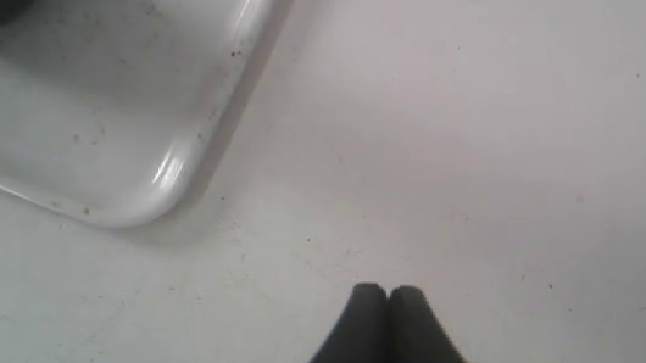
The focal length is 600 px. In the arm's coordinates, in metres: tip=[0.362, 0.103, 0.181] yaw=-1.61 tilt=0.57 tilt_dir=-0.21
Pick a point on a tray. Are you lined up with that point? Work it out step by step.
Tray: pixel (183, 158)
Where the gripper would land: (339, 312)
Gap right in the image ~ -0.077 m
Gap up in the image ~ 0.071 m
Image right, in the arm's axes = (cos(yaw), sin(yaw)) = (cos(-1.61), sin(-1.61)) = (-0.039, -0.999)
Image up, in the arm's axes = (-sin(yaw), cos(yaw)) = (0.999, -0.039)
Move = gap right * image right + gap up * image up = -0.077 * (-0.039, -0.999) + 0.071 * (0.999, -0.039) = (0.074, 0.074) m
New position = tip + move = (0.362, 0.103) + (0.074, 0.074) = (0.436, 0.177) m
Distance to move = sqrt(0.074**2 + 0.074**2) = 0.105 m
Lined up (within 0.02 m)? 0.105 >= 0.02, so no
